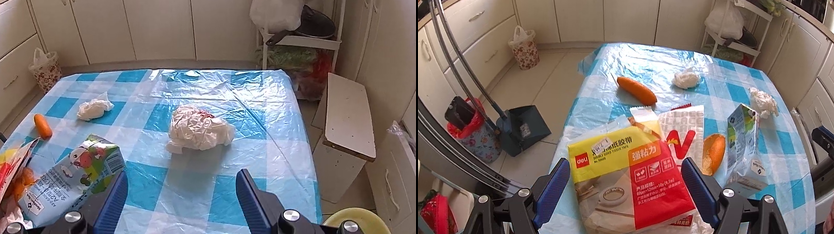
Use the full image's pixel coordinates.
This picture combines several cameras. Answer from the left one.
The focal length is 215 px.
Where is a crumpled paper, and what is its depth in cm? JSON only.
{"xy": [199, 132], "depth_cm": 22.8}
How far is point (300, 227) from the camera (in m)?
0.07
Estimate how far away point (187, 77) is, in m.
0.37
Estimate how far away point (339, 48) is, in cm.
76.5
